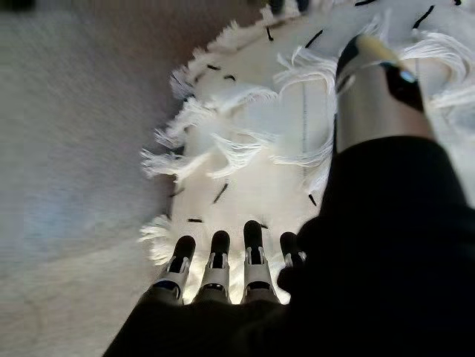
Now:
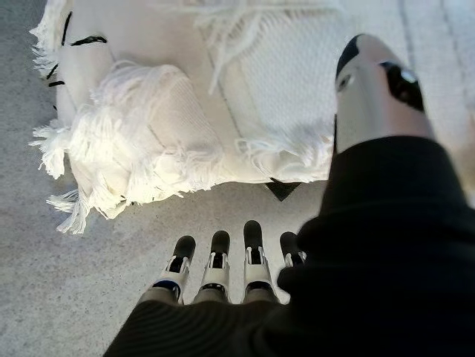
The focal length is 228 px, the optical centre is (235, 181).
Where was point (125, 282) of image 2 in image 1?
out of view
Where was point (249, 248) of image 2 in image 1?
on the gripper
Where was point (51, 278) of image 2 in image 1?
out of view
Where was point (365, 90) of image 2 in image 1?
on the gripper
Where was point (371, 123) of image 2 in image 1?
on the gripper
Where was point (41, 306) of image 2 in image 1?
out of view
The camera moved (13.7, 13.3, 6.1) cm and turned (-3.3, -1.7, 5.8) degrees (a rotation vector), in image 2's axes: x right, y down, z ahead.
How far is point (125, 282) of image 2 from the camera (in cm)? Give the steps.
In image 1: out of view, so can't triangulate
Depth by eye ≈ 30.2 cm
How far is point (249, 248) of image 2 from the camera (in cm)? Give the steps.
In image 1: it moves with the camera, so can't triangulate
Depth by eye ≈ 14.3 cm
